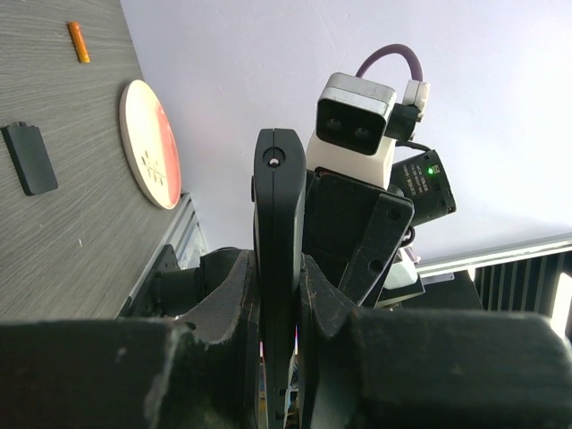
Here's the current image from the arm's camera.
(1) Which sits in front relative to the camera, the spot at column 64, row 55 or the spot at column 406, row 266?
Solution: The spot at column 64, row 55.
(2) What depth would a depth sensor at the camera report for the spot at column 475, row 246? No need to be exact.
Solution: 861mm from the camera.
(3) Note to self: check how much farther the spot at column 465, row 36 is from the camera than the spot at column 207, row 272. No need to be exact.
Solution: 194mm behind.
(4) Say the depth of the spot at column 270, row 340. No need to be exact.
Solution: Depth: 114mm.
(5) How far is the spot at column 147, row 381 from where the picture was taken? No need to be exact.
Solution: Somewhere near 31mm.
